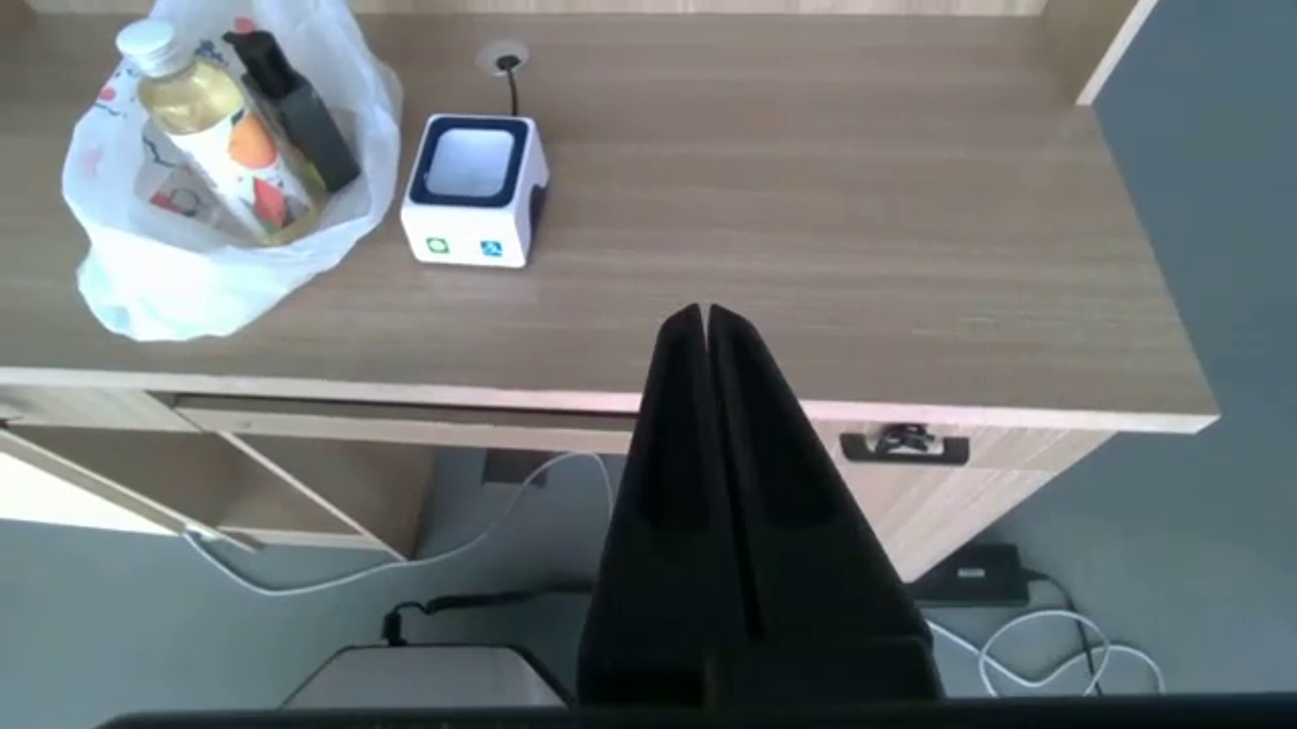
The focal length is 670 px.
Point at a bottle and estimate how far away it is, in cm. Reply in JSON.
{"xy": [191, 94], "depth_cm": 46.2}
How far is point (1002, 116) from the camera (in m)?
0.63
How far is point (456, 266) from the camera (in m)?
0.55
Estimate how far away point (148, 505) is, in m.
1.00
